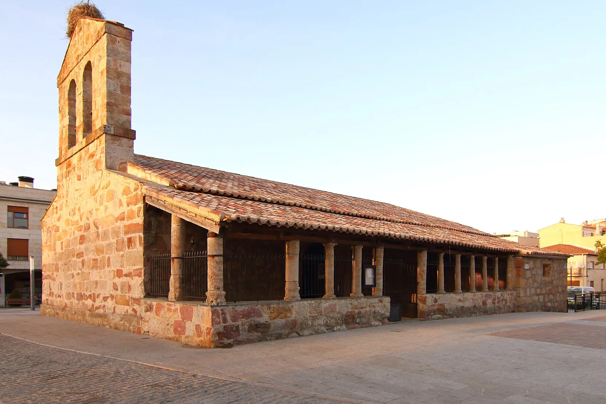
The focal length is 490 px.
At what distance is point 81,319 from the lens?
13.0 meters

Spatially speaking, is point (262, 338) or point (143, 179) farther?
point (143, 179)

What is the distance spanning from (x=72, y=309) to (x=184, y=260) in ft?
19.2

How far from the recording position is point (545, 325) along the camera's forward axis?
1256 centimetres

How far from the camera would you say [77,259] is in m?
13.5

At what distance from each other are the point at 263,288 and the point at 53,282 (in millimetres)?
6864

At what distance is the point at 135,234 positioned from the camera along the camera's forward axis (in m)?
10.6

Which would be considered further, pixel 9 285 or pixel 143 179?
pixel 9 285

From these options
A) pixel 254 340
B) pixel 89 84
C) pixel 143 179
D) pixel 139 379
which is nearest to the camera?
pixel 139 379

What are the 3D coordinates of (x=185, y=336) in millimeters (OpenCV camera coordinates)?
(-2111, 2425, 8815)

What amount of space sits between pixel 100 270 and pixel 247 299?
12.1ft

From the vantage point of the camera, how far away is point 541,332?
1083 cm

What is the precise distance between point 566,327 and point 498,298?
5124mm

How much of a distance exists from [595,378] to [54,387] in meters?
6.67

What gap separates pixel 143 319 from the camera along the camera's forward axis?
398 inches

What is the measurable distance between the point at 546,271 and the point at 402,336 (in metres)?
13.2

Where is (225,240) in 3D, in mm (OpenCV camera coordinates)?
(-1925, 973, 12226)

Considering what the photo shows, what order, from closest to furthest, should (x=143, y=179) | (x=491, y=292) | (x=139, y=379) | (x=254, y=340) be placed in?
1. (x=139, y=379)
2. (x=254, y=340)
3. (x=143, y=179)
4. (x=491, y=292)

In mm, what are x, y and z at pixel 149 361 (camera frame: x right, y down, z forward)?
(-2219, 2322, 7085)

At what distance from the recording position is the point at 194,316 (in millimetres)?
8695

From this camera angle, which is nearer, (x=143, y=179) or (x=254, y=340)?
(x=254, y=340)

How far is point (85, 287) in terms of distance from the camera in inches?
510

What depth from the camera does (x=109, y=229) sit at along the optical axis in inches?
461
